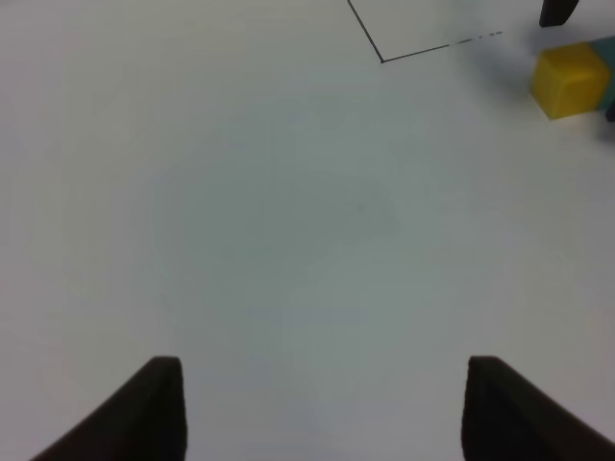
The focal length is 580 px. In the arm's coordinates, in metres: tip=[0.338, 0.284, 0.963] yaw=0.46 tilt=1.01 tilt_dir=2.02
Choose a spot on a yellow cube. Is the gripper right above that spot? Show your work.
Yellow cube: pixel (571, 76)
Going straight down, the gripper lands: below the picture
Gap right in the picture ~ 0.201 m
Gap up in the picture ~ 0.312 m
Picture right, in the arm's axes = (cos(yaw), sin(yaw)) = (cos(0.46), sin(0.46)) = (0.896, 0.444)
Picture up, in the arm's axes = (-sin(yaw), cos(yaw)) = (-0.444, 0.896)
Move = gap right * picture right + gap up * picture up = 0.201 * (0.896, 0.444) + 0.312 * (-0.444, 0.896) = (0.042, 0.369) m
New position = tip + move = (0.338, 0.284) + (0.042, 0.369) = (0.380, 0.653) m
Distance to move = sqrt(0.042**2 + 0.369**2) = 0.371 m
Lined up (within 0.02 m)? 0.371 >= 0.02, so no
